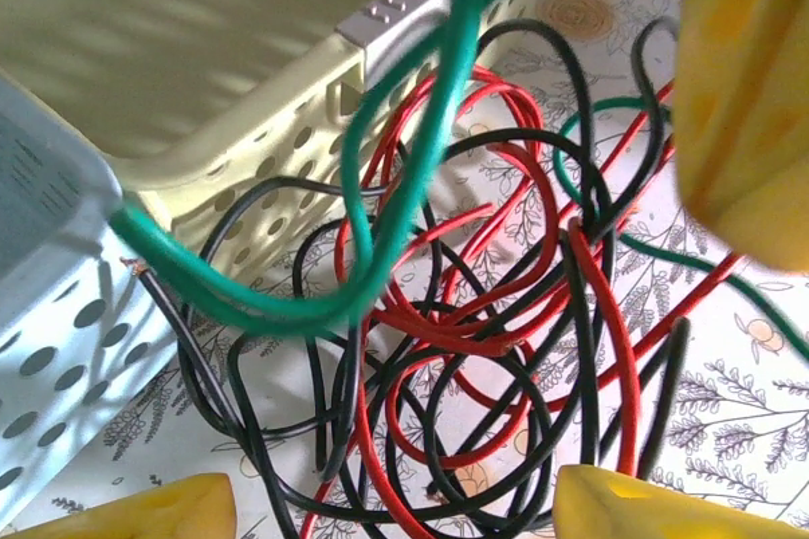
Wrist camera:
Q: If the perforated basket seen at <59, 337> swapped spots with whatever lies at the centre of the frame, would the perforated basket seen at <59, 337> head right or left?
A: right
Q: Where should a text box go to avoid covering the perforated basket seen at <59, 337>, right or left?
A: right
